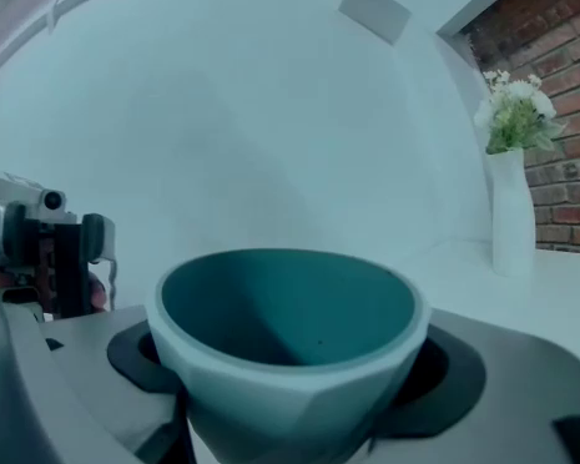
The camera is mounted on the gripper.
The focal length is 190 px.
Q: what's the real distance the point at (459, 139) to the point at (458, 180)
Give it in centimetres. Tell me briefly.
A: The point at (458, 180) lies at a distance from the point at (459, 139) of about 11.7 cm.
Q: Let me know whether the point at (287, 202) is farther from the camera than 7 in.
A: yes
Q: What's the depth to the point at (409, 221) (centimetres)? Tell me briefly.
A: The range from the camera to the point at (409, 221) is 47.4 cm.
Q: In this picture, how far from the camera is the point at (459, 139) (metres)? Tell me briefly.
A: Relative to the camera, the point at (459, 139) sits at a depth of 0.370 m.
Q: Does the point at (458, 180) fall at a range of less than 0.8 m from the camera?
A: yes
